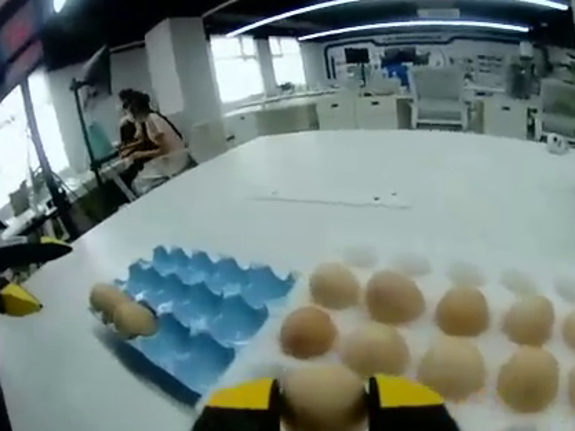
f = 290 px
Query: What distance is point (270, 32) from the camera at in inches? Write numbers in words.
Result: Two hundred twenty-eight inches
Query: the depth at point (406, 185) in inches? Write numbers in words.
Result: Nineteen inches
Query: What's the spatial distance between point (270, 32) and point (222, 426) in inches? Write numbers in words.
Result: Two hundred eighty-four inches
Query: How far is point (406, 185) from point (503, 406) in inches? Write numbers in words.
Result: Seventeen inches
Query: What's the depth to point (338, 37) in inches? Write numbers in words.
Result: Two hundred forty inches
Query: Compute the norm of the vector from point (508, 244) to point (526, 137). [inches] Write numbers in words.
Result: Ninety-three inches
